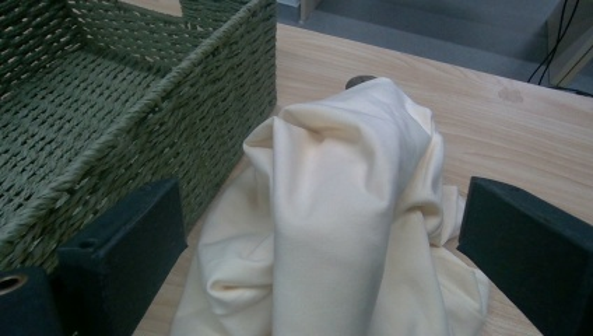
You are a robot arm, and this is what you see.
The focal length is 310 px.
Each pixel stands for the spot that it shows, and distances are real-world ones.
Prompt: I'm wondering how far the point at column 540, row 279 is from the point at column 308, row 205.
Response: Approximately 8.7 centimeters

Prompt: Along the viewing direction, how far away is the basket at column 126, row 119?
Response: Approximately 13.6 centimeters

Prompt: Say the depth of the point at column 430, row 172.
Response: Approximately 18.6 centimeters

